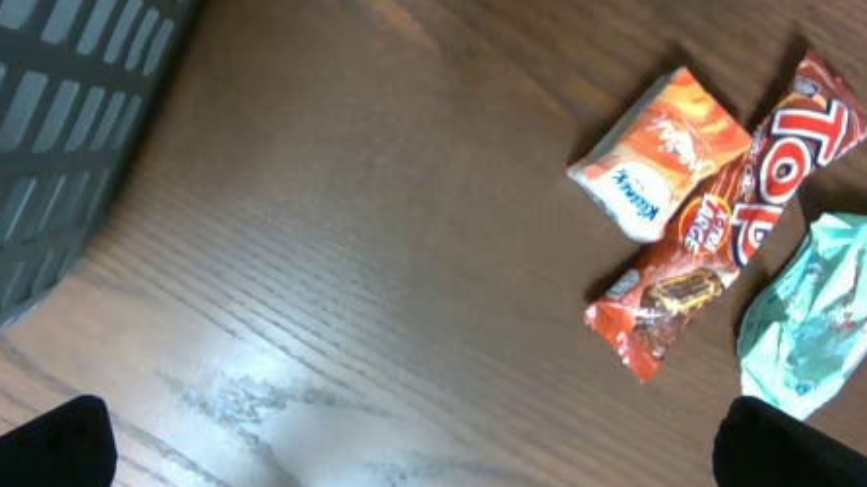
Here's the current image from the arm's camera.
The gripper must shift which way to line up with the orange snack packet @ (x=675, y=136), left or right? Right.
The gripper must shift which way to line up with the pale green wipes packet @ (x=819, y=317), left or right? Right.
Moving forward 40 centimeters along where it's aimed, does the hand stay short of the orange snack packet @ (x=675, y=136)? No.
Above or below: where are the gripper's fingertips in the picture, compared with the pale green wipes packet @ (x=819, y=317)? Below.
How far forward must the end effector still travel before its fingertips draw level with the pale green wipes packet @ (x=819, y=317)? Roughly 18.0 centimeters.
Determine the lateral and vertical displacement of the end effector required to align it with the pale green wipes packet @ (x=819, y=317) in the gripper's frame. 20.0 centimeters to the right / 10.9 centimeters down.
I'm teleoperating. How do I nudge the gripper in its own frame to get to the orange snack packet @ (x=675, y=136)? 12.5 centimeters to the right / 2.7 centimeters down / 21.0 centimeters forward.
